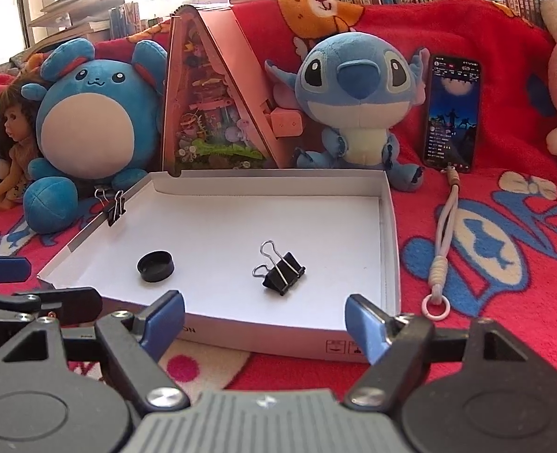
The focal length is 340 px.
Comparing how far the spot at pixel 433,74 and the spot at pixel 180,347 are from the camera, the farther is the spot at pixel 433,74.
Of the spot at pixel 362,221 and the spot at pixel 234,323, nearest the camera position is the spot at pixel 234,323.
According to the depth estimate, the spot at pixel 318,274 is 11.7 inches from the camera.
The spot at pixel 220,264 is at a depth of 12.7 inches.
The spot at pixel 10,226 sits 16.6 inches from the camera.
